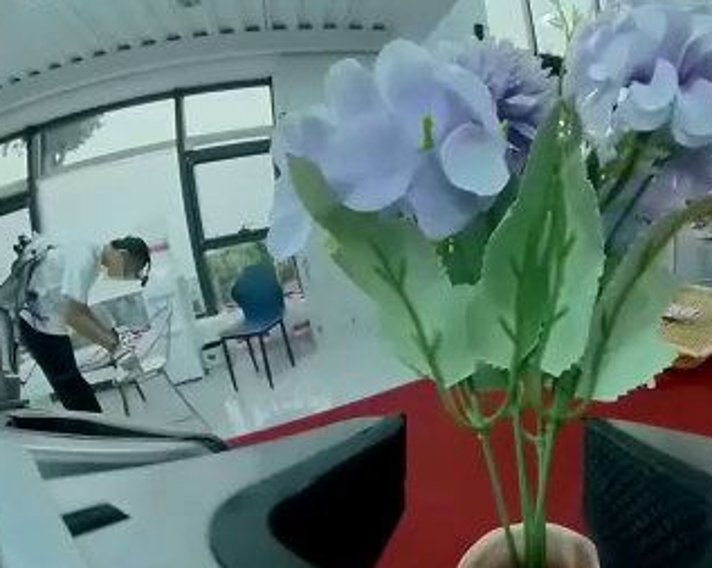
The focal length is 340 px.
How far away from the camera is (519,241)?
0.074 metres

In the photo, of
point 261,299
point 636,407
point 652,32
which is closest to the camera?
point 652,32

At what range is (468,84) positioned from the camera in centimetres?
7.0

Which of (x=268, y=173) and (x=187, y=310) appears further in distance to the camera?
(x=268, y=173)

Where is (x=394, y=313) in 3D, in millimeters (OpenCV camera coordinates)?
(10, 8, 95)

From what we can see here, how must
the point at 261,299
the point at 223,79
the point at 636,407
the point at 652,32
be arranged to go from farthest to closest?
the point at 223,79 > the point at 261,299 > the point at 636,407 > the point at 652,32

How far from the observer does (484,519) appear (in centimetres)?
22.7

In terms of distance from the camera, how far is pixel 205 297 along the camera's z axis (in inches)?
136.96

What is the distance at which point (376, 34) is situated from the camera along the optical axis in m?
2.927

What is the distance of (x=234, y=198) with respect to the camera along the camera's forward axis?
3.385 meters

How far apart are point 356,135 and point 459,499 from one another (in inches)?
11.49

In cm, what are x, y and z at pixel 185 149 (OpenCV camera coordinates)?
(-168.7, -121.6, 322.6)

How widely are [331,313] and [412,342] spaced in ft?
9.404

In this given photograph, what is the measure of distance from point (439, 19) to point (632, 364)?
3201 mm

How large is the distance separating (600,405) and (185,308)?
307.6 centimetres

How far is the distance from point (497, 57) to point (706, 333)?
475 millimetres

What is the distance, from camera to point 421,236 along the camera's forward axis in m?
0.085

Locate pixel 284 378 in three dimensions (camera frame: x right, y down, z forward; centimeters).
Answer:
(-53.0, 66.9, 255.7)

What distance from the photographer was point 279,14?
8.480 feet

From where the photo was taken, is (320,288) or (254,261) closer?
(320,288)

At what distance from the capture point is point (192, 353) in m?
2.900

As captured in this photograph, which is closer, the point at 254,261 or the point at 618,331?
the point at 618,331

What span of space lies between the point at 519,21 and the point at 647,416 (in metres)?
5.122
